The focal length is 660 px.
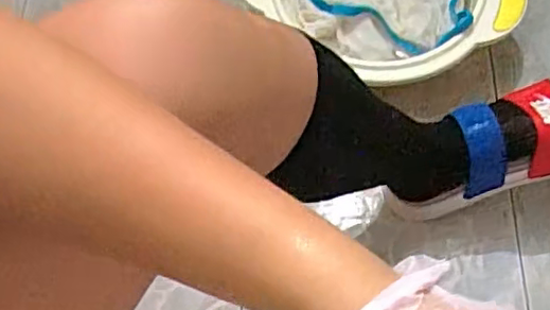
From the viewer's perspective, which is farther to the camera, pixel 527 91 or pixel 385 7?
pixel 385 7

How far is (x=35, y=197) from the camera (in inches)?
10.74

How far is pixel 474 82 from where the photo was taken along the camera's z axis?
80.2 centimetres

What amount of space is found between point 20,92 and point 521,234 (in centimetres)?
59.1

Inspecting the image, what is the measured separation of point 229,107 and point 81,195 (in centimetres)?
15.3

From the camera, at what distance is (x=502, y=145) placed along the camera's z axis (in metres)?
0.638

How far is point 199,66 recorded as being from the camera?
379 millimetres

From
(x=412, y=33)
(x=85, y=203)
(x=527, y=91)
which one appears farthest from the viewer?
(x=412, y=33)

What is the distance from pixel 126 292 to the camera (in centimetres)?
39.2

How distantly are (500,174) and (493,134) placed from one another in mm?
51

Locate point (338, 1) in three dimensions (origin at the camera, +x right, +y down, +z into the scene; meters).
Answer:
(0.077, -0.180, 0.782)

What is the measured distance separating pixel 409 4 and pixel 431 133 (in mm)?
188

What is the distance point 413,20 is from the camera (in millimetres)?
757

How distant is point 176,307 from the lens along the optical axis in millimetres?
708

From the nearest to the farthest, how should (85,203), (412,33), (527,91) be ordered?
(85,203), (527,91), (412,33)

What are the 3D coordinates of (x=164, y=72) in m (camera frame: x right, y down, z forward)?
(-0.060, -0.045, 0.374)

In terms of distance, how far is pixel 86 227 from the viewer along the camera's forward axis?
0.269m

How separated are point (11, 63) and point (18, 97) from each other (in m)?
0.014

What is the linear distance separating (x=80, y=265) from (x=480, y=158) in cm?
42.8

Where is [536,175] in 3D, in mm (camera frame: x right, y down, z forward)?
(265, 21, 645)

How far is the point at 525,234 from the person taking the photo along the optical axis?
2.338 feet
